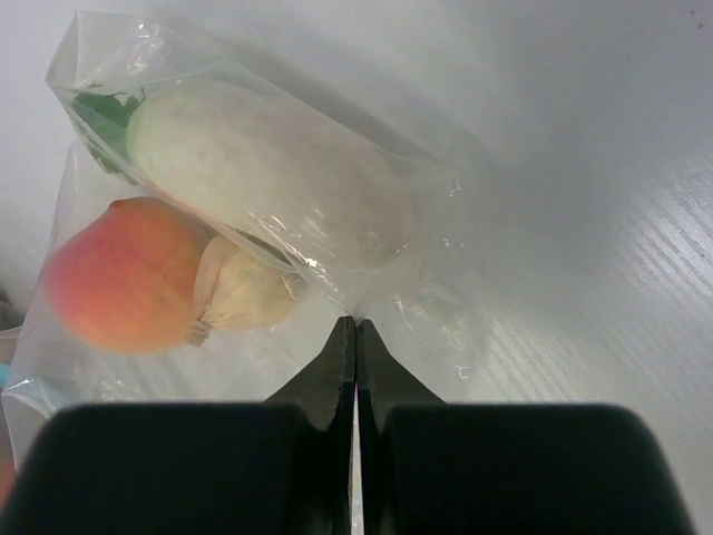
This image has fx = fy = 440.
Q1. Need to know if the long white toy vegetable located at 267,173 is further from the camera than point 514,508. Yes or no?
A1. Yes.

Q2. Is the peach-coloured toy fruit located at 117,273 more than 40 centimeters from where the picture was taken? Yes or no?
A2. No.

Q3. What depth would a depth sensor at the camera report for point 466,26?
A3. Around 15.4 centimeters.

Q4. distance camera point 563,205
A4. Around 15.1 centimeters.

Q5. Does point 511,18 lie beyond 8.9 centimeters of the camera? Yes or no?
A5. Yes.

